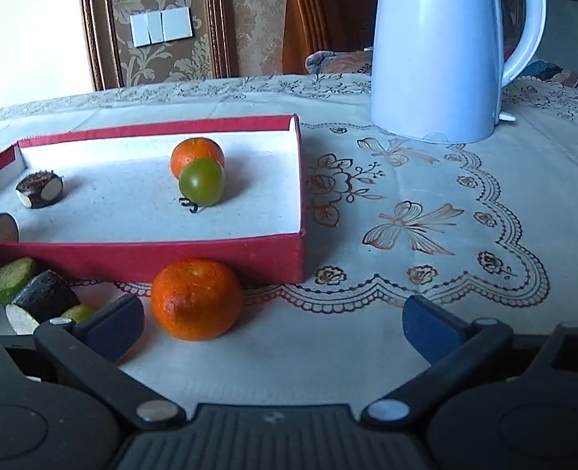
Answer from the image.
Prompt: What's the length of the vector from pixel (363,390) to the kettle at (440,36)? No need to be exact.
Response: ~33 centimeters.

Prompt: Say the depth of the loose orange at (196,298). No need to be exact.
Response: ~17 centimeters.

Prompt: Which has the larger depth value, the red tray at (126,259) or the green fruit at (201,182)?
Response: The green fruit.

Prompt: Work out how far the kettle at (440,36) is from the camera's viewpoint. No need to be exact.
Response: ~33 centimeters.

